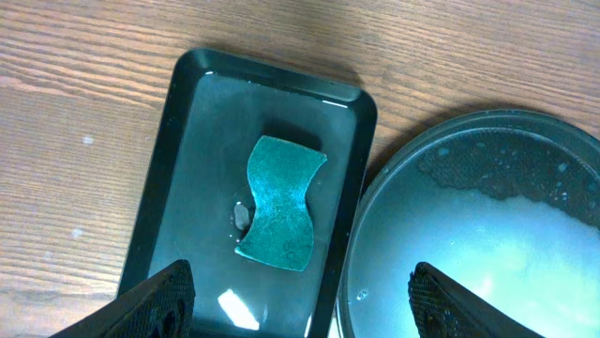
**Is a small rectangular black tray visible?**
yes

